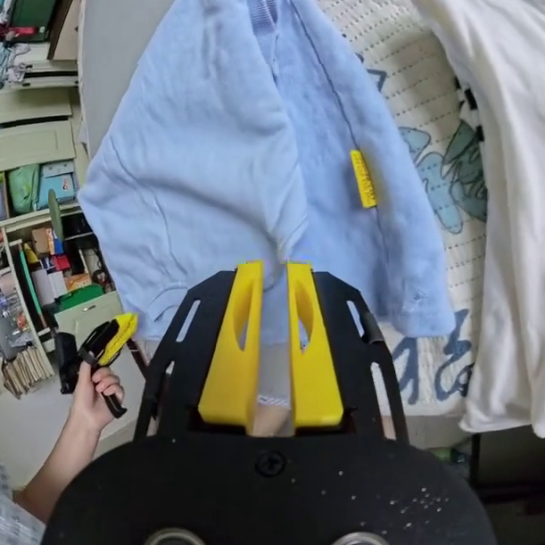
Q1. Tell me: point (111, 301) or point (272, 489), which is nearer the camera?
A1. Point (272, 489).

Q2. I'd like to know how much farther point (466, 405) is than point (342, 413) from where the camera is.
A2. 16.1 centimeters.

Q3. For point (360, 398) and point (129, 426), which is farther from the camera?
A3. Point (129, 426).

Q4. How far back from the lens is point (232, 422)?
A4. 6.0 centimeters.

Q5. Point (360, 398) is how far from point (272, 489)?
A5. 3.5 centimeters.

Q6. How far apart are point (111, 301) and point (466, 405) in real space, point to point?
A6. 281.0 centimeters.

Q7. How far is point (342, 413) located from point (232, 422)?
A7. 3.0 centimeters.

